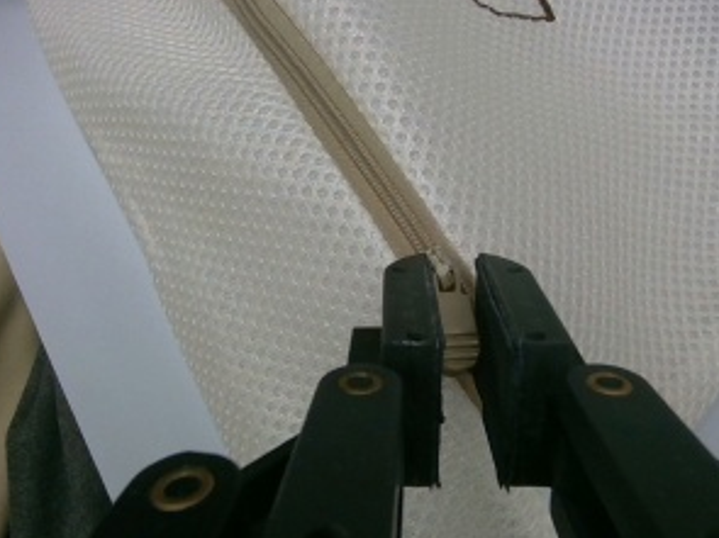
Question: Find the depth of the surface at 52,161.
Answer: About 19.8 cm.

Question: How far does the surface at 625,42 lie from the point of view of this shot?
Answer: About 17.1 cm.

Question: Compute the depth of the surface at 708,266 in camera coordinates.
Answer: About 14.1 cm.

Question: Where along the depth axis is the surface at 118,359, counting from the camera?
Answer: About 16.9 cm.

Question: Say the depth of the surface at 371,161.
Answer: About 12.0 cm.

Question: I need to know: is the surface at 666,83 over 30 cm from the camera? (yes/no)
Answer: No.

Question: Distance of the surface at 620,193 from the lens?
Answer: About 15.4 cm.

